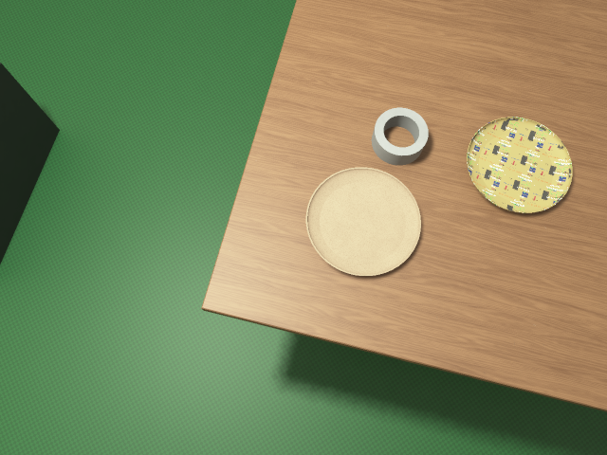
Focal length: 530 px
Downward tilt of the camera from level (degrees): 72 deg
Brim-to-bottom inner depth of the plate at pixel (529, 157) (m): 0.020 metres
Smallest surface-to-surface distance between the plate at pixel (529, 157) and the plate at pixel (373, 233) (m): 0.130 metres
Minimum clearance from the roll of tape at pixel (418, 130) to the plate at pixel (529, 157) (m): 0.092 metres
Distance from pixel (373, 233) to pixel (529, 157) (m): 0.392 metres
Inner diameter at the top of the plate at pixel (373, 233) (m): 0.231 metres
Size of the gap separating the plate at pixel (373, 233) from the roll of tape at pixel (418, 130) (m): 0.031 metres
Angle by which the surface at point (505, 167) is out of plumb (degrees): 90 deg
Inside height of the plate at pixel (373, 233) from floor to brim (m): 0.014 metres
